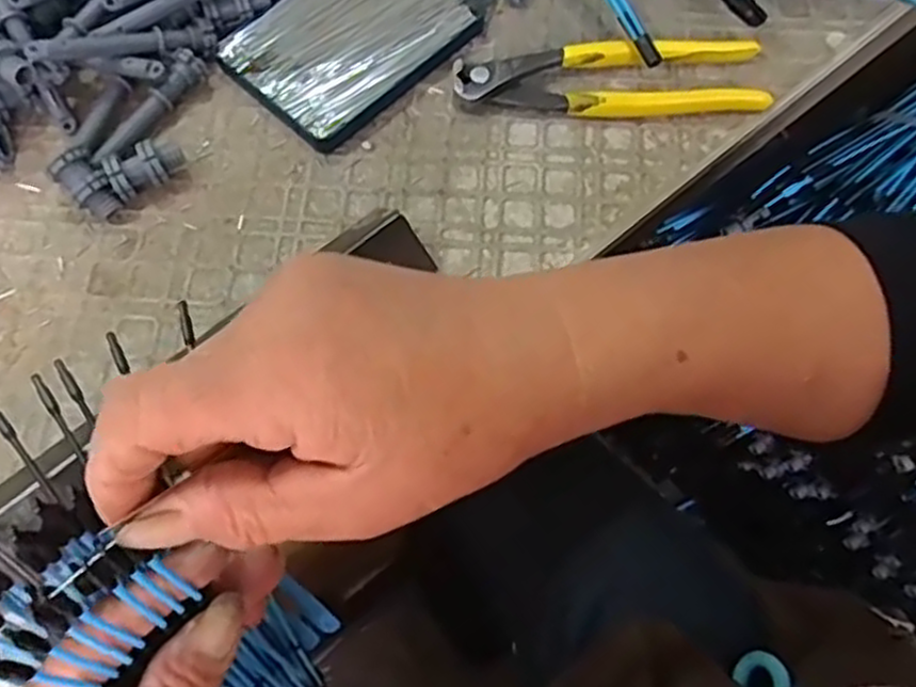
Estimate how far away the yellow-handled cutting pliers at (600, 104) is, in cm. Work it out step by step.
Edges: (452, 91), (769, 93)
Actual span across the line of sight ≈ 17.0 cm
Apparent span = sqrt((769 - 452)^2 + (93 - 91)^2) = 317 px
Focal length ≈ 790 px
Depth = focal length * actual span / apparent span = 790 * 17.0 / 317 = 42.4 cm
